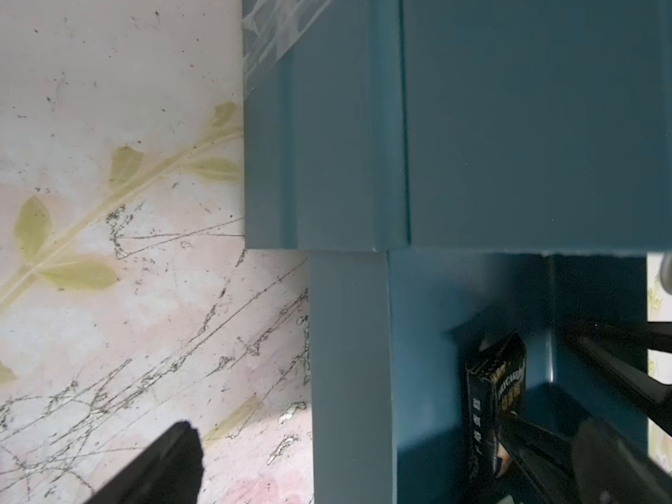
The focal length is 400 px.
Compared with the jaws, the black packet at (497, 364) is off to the right.
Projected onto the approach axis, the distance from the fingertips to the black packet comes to 9 centimetres.
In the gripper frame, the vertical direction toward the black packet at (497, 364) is down.
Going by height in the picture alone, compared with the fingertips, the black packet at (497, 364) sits higher.
